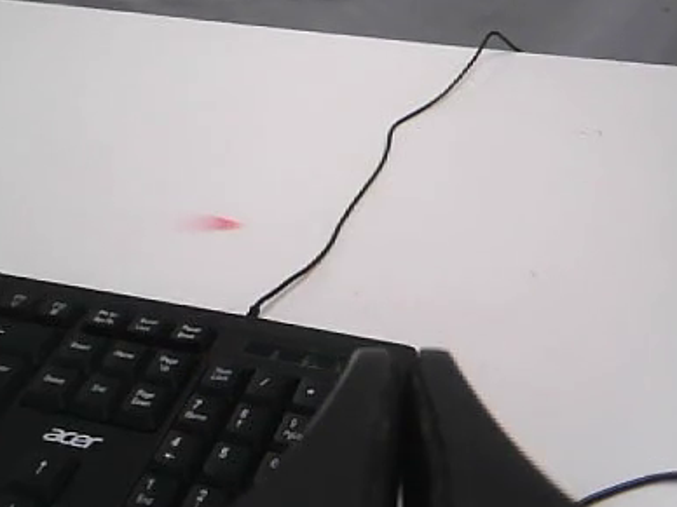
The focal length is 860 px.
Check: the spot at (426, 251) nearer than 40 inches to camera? yes
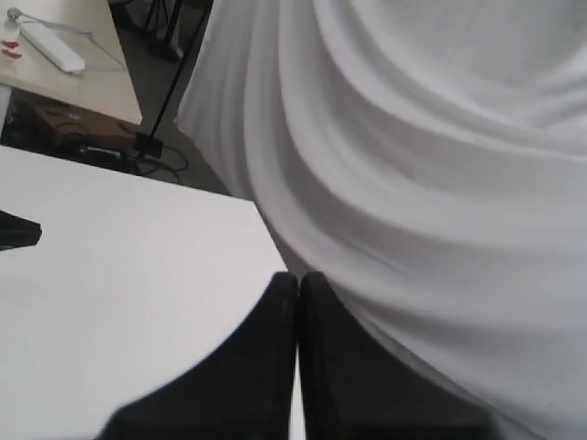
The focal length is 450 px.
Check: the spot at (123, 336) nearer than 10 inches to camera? no
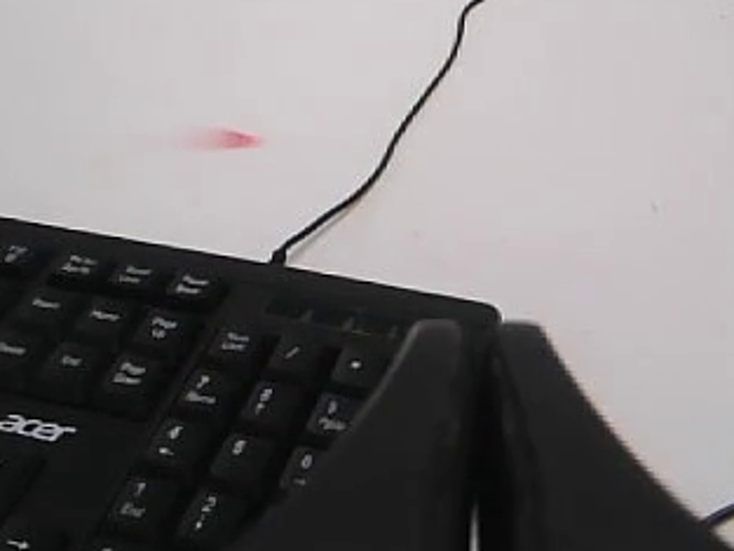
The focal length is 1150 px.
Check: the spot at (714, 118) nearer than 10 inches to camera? no
